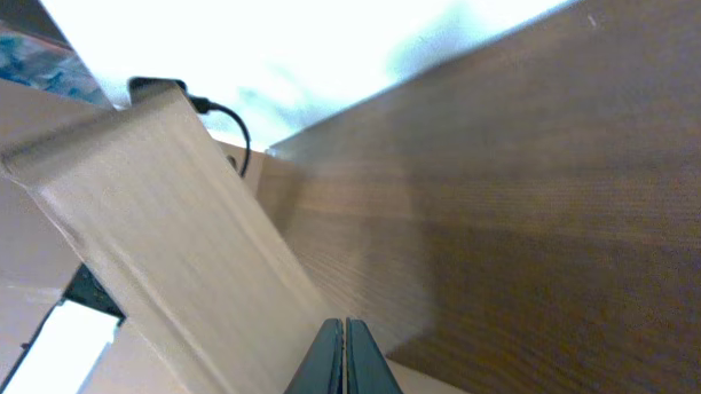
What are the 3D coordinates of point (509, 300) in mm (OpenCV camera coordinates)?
(96, 63, 224)

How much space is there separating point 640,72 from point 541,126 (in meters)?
0.056

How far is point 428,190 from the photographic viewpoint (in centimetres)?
31.9

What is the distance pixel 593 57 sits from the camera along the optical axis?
0.212 meters

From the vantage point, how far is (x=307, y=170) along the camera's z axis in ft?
2.047

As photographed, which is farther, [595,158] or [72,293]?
[72,293]

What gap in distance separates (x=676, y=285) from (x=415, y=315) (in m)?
0.174

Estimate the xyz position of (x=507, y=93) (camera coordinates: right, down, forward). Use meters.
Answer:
(0.112, -0.074, 0.265)

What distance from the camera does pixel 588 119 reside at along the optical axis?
0.207 metres

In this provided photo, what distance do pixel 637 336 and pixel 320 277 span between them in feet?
1.177

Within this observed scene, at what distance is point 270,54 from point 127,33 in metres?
0.184

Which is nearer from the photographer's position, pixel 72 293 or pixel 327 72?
pixel 72 293

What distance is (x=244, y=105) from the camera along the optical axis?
639mm

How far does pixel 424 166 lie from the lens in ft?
1.098

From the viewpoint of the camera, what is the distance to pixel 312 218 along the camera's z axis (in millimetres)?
554

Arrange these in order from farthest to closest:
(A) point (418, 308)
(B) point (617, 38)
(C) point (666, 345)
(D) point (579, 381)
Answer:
1. (A) point (418, 308)
2. (B) point (617, 38)
3. (D) point (579, 381)
4. (C) point (666, 345)

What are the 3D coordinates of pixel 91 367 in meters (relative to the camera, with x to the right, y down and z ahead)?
(-0.240, 0.157, 0.336)

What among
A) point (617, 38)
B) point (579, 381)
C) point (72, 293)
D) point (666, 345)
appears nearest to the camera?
point (666, 345)

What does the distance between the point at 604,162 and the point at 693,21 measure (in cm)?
7.1

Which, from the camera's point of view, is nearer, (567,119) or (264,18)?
(567,119)

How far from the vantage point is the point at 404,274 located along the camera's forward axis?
321 mm

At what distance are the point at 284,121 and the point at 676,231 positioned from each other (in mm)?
604

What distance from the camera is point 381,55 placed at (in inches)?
14.27
